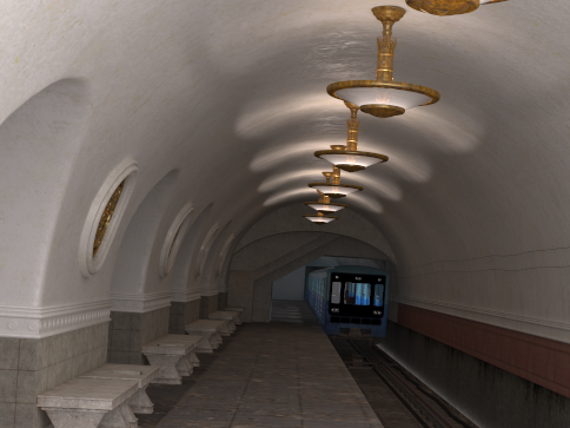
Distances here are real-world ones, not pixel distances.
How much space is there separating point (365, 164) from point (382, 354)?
77.3 ft

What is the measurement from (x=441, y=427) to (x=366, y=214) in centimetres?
1352

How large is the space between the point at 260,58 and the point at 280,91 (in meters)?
2.20

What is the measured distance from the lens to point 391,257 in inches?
1308

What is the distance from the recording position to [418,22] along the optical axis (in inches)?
380

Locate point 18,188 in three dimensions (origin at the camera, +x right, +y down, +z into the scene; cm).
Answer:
(-210, -20, 858)

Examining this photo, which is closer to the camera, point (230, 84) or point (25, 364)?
point (25, 364)

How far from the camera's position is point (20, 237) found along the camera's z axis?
28.5 ft

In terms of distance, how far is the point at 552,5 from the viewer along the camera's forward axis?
7922mm

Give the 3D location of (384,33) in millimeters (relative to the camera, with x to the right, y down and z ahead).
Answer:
(882, -1588, 9285)

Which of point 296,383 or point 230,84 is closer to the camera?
point 230,84

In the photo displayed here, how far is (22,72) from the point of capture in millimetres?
6217

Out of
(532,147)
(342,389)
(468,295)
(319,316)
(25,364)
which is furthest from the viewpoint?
(319,316)

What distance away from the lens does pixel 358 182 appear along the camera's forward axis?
2477cm

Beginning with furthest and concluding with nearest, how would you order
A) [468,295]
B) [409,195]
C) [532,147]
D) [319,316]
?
1. [319,316]
2. [409,195]
3. [468,295]
4. [532,147]

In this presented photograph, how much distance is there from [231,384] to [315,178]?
11.0 metres

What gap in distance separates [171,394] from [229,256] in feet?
62.6

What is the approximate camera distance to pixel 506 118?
38.5 feet

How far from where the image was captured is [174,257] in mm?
16835

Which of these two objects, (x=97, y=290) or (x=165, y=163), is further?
(x=165, y=163)

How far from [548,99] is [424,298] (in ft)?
57.4

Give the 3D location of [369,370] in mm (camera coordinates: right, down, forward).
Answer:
(2575, 4810, 31817)

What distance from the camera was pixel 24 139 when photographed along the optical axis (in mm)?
8289
